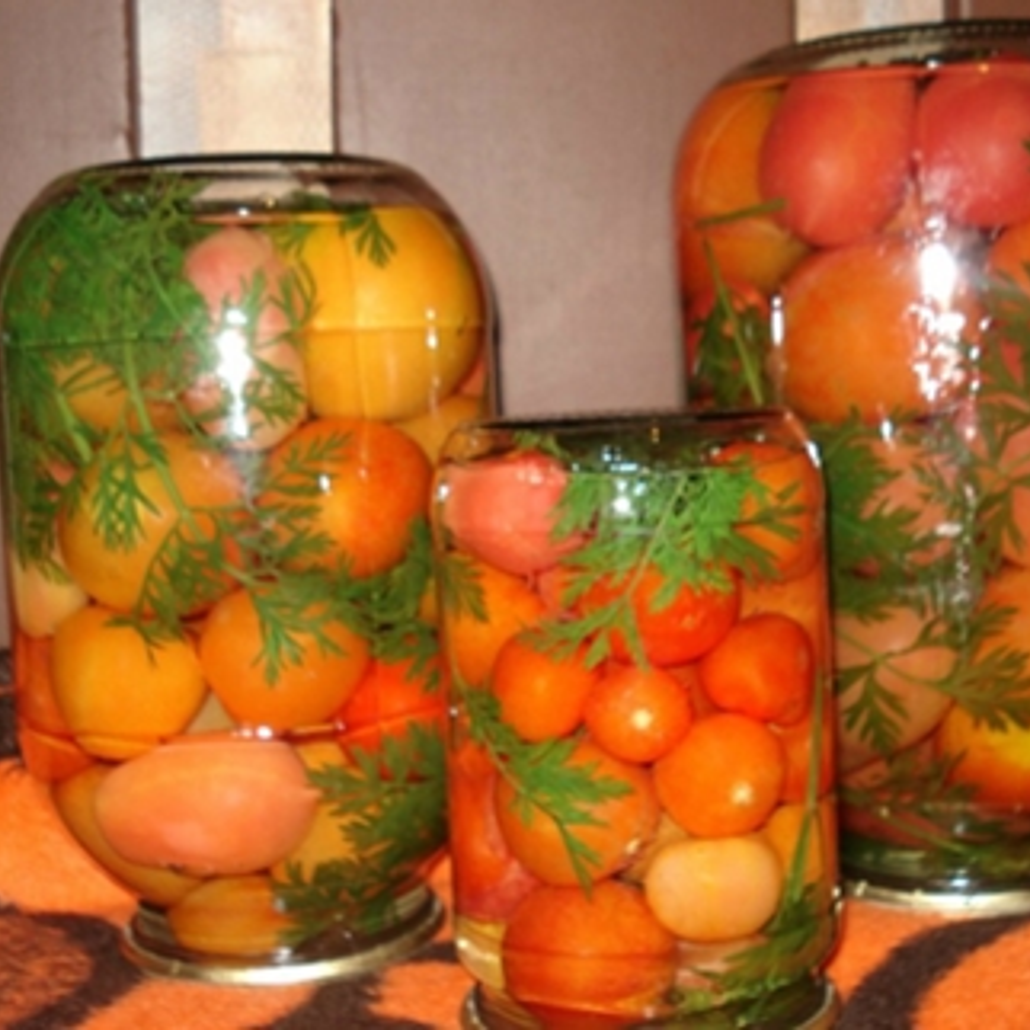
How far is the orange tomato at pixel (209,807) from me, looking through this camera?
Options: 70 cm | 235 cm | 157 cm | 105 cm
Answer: 70 cm
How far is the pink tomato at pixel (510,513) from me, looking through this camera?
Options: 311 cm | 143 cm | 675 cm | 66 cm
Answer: 66 cm
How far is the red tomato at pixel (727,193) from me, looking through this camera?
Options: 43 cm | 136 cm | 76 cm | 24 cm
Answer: 76 cm
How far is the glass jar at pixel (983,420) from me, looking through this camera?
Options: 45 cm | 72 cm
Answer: 72 cm
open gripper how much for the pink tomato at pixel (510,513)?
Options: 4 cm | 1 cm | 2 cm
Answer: 4 cm
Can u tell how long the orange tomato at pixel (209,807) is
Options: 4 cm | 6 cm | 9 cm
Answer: 6 cm
